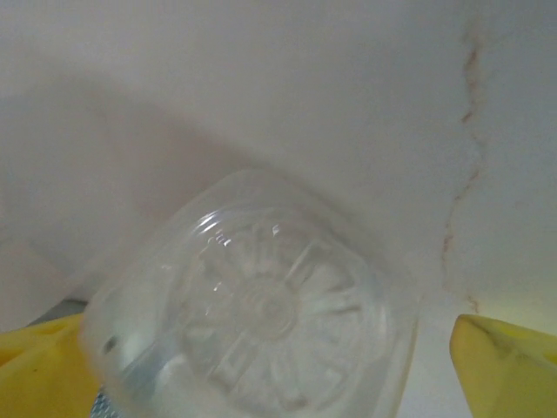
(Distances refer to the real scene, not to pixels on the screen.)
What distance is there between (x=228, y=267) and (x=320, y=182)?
0.051 m

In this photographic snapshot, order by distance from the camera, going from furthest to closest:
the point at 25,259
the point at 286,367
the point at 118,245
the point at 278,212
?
the point at 25,259 → the point at 118,245 → the point at 286,367 → the point at 278,212

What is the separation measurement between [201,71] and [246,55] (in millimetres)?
16

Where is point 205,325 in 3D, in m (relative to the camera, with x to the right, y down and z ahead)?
(-0.028, 0.045, 0.133)

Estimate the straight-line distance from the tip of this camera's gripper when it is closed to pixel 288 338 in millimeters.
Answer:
33

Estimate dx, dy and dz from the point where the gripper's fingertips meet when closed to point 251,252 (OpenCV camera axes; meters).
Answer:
(-0.010, -0.019, 0.024)

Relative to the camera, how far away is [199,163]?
11.2 centimetres

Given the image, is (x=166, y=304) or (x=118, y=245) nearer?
(x=166, y=304)

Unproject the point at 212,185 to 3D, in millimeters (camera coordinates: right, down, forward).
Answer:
(-21, -8, 115)

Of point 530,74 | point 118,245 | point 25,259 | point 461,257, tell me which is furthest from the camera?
point 25,259

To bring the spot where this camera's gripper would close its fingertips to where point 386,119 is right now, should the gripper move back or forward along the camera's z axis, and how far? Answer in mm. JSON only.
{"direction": "back", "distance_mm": 17}

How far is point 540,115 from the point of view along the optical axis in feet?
0.207

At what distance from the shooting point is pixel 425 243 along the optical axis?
0.089 m

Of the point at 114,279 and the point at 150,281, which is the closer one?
the point at 150,281

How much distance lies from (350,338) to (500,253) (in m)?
0.057

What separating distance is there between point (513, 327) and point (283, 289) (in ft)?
0.215

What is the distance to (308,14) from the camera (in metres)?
0.072

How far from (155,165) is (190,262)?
1.53 inches

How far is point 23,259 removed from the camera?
25.1 cm

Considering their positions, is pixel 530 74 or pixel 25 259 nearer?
pixel 530 74

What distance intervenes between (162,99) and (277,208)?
0.159ft

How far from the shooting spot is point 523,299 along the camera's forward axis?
84 mm

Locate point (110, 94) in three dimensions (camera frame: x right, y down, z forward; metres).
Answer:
(-0.056, -0.038, 0.114)

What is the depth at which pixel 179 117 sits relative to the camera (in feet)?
0.345

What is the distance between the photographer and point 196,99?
0.098 m

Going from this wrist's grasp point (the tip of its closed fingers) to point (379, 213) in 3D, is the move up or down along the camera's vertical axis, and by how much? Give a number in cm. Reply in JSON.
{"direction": "up", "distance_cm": 3.2}

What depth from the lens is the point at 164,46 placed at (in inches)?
3.68
